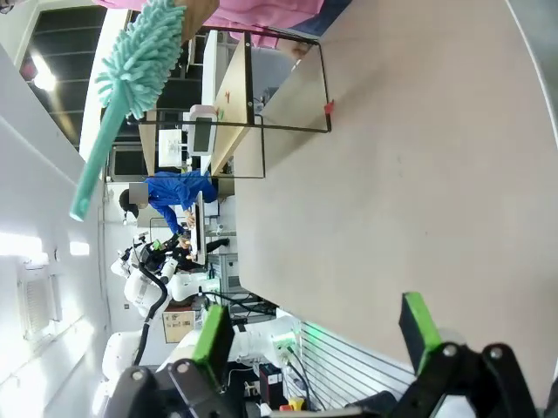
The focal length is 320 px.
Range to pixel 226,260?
It's roughly 9 ft from the lens.
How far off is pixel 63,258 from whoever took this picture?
That's 12 ft.
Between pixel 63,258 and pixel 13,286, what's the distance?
They're about 5 ft apart.
